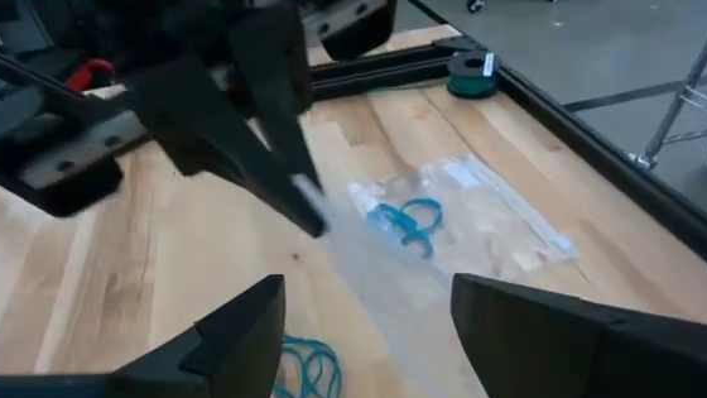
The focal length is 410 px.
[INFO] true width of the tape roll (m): 0.05
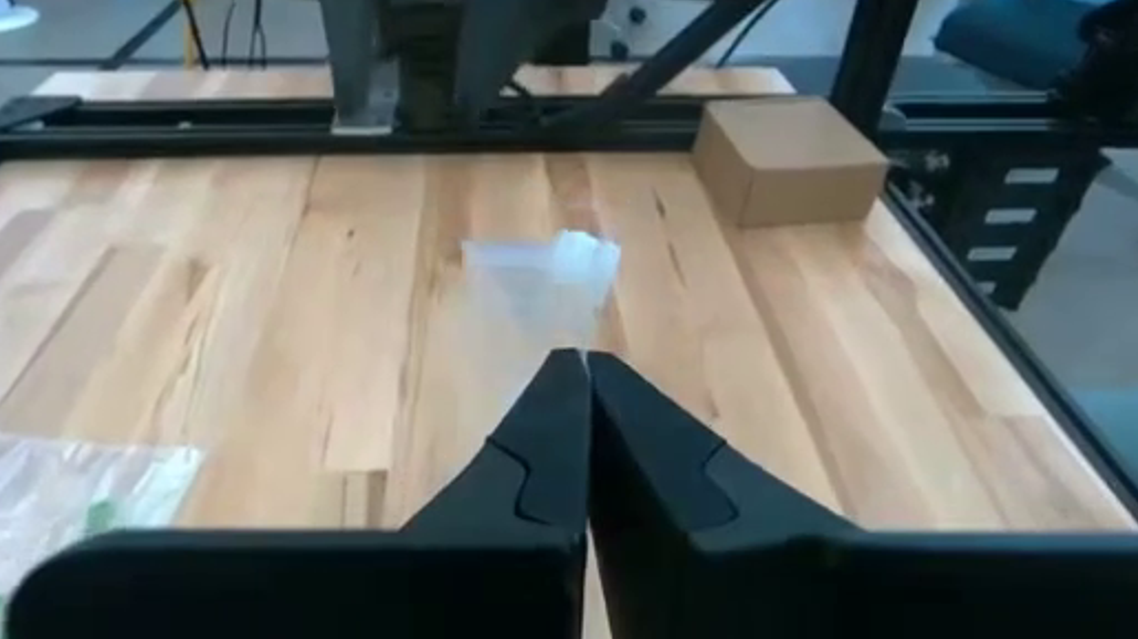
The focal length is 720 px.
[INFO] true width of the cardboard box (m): 0.13
